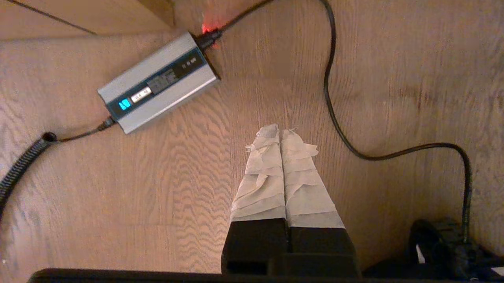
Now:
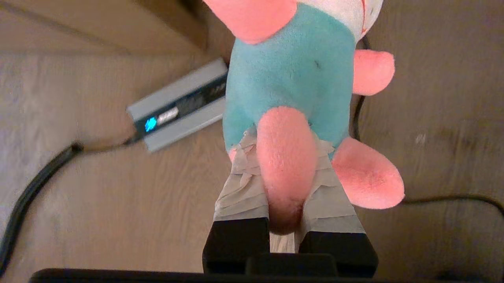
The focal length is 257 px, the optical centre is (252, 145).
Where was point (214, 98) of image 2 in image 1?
[186, 74]
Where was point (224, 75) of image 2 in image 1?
[193, 50]
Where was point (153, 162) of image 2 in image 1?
[131, 146]
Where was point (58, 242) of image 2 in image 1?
[40, 238]
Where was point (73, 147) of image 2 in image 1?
[45, 138]
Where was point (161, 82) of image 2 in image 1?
[130, 63]
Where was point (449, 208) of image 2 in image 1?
[418, 161]
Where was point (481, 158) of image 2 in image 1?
[442, 112]
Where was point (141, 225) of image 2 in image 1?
[125, 210]
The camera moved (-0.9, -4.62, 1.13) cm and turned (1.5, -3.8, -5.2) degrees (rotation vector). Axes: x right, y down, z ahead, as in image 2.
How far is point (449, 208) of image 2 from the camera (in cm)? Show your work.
In image 1: (418, 161)
Lens distortion: small
Corrected for the turn = (418, 161) rotated by (-1.5, 3.8, 5.2) degrees = (441, 185)
Parallax in y = 185 - 208 = -23 px
Pixels from centre = 185 - 145 = 40 px
Depth = (focal length × move down - pixels from centre × move ahead) / parallax = (257 × (-4.62) - 40 × 1.13) / (-23) = (-1187.34 - 45.2) / (-23) = -1232.54 / (-23) = 53.6 cm
